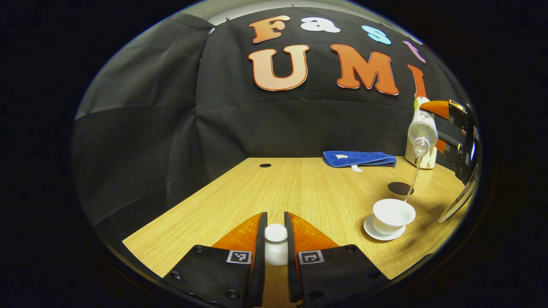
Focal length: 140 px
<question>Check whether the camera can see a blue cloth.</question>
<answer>yes</answer>
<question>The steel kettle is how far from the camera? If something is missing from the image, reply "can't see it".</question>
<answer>can't see it</answer>
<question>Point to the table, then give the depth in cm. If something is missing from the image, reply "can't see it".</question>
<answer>x=299, y=188, 40.2cm</answer>
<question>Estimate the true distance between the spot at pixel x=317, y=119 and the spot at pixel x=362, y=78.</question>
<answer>36.5cm</answer>
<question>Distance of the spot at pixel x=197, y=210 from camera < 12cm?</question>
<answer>no</answer>
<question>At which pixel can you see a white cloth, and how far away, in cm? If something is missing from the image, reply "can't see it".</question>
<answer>can't see it</answer>
